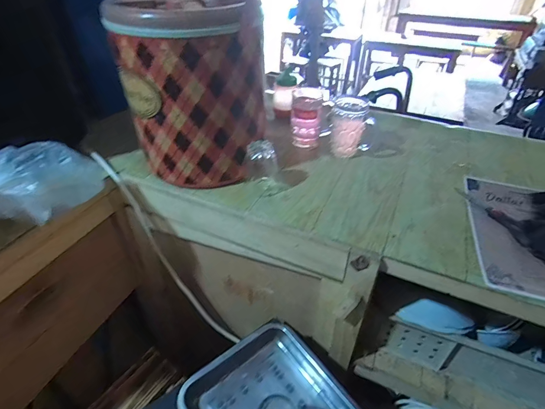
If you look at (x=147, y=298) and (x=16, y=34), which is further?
(x=147, y=298)

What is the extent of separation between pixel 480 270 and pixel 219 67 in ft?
1.708

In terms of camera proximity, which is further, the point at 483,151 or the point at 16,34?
the point at 483,151

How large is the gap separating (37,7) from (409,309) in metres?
0.928

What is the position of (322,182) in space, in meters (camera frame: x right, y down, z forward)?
(0.105, -0.047, 0.710)

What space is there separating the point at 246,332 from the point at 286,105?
61.6 centimetres

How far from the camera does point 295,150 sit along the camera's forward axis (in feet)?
2.618

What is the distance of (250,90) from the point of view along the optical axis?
60.9 cm

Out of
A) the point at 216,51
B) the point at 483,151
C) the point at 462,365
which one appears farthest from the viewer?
the point at 483,151

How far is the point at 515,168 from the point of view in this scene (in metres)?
0.770

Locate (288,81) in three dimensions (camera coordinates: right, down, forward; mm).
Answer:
(43, -333, 907)

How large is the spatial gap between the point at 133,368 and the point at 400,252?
0.691 meters

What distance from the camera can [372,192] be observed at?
0.682 meters

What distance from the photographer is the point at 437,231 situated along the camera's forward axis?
585mm

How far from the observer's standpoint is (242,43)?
549 millimetres

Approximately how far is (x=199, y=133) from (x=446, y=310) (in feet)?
1.964

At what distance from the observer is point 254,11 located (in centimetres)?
54.5

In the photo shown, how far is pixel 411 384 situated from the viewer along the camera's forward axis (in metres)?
0.721

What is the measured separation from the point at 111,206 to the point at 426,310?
710 mm

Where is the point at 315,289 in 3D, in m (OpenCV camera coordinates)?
(0.089, 0.177, 0.703)

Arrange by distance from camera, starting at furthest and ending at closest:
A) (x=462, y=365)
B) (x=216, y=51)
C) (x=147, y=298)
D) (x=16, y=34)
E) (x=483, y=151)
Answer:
(x=147, y=298) → (x=483, y=151) → (x=462, y=365) → (x=16, y=34) → (x=216, y=51)

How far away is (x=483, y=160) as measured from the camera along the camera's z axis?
795 mm

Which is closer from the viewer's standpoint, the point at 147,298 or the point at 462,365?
the point at 462,365
